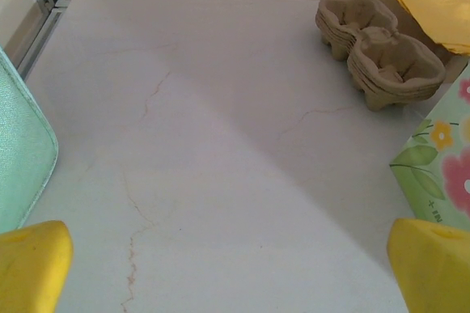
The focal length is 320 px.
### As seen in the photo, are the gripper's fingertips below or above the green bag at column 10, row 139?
below

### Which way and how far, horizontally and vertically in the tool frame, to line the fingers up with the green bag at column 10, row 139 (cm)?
19.0 left, then 6.4 down

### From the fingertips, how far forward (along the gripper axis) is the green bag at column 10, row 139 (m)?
0.170

